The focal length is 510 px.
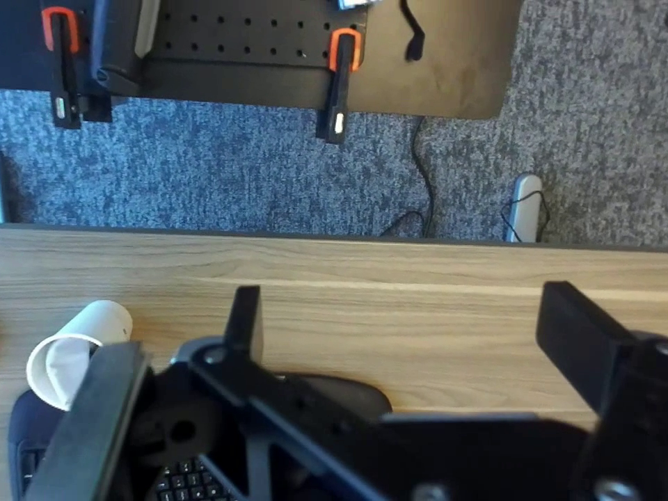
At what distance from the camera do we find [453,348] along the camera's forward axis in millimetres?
649

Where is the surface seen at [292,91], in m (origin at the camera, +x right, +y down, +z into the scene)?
(-0.042, -0.161, 0.515)

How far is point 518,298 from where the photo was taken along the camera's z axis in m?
0.635

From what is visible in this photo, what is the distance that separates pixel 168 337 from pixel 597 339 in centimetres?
54.4

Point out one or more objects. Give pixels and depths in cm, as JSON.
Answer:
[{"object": "cup", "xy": [106, 323], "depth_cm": 52.6}]

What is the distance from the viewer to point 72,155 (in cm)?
122.7

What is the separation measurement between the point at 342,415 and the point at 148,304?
1.783ft

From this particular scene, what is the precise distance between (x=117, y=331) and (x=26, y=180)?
91.9 centimetres

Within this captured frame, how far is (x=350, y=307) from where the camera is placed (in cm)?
61.6

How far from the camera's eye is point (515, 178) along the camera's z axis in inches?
54.46

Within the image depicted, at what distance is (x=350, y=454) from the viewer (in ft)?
0.256

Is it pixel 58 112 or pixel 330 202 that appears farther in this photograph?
pixel 330 202

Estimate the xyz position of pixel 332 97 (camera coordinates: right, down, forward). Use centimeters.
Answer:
(-0.2, -15.3, 50.8)

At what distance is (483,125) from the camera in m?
1.326

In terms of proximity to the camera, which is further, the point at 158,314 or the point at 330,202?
the point at 330,202

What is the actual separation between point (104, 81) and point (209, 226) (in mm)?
894

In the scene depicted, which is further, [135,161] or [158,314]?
[135,161]

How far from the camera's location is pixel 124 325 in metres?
0.560
